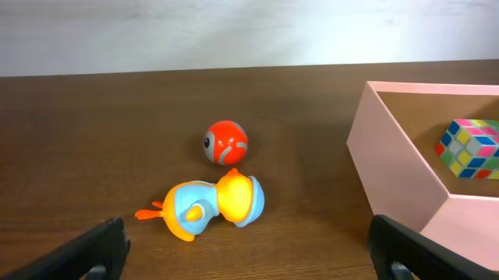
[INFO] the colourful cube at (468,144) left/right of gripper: Right
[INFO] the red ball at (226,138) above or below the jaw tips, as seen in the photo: Above
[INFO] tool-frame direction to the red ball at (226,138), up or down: Down
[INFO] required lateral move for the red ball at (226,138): Left
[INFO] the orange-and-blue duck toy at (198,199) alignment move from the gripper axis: 5 centimetres left; 8 centimetres down
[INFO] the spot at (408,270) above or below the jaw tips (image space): Below
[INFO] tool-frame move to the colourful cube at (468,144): 27 centimetres right; 7 centimetres down; 20 centimetres forward
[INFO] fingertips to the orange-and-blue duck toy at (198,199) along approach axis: 12 centimetres
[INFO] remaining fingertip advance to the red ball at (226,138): 21 centimetres
